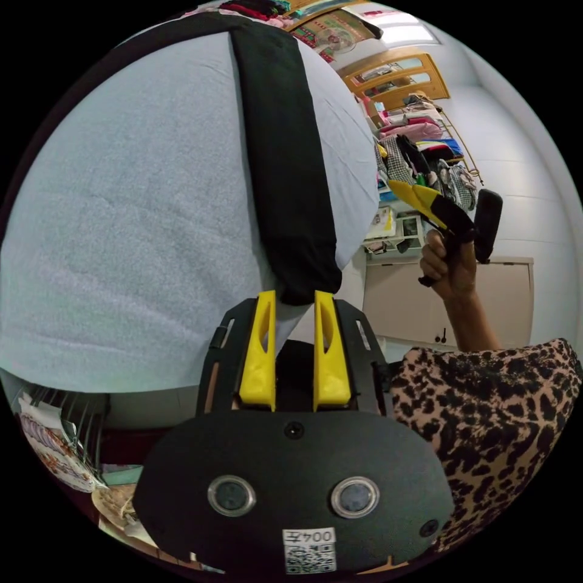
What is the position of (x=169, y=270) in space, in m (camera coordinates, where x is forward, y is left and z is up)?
(0.132, 0.115, 0.024)

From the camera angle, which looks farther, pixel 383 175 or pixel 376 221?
pixel 376 221

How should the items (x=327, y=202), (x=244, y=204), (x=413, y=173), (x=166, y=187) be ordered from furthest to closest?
(x=413, y=173) → (x=327, y=202) → (x=244, y=204) → (x=166, y=187)

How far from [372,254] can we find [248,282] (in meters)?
2.424

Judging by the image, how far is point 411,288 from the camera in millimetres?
1850

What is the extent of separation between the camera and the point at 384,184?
131.3 cm

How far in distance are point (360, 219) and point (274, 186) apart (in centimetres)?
27.1

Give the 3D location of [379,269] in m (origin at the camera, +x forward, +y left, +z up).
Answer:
(2.168, -1.174, 0.372)

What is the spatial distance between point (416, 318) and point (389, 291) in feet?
1.634

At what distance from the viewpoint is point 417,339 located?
1.717 meters

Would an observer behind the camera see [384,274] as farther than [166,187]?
Yes

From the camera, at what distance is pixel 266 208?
186 mm

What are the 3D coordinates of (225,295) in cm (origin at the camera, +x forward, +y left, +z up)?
(17.4, 7.3, 0.2)

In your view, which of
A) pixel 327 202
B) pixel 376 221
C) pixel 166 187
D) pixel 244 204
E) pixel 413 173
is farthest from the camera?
pixel 376 221

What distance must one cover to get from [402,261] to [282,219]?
2291 millimetres

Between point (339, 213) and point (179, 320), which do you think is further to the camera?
point (339, 213)

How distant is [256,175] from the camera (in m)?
0.177

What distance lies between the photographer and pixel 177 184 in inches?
4.92

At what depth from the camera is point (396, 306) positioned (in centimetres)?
197.2

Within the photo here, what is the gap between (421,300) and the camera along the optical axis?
5.708ft

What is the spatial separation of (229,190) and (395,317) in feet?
7.523

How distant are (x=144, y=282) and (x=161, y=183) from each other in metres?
0.098

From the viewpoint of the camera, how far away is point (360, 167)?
39.3cm
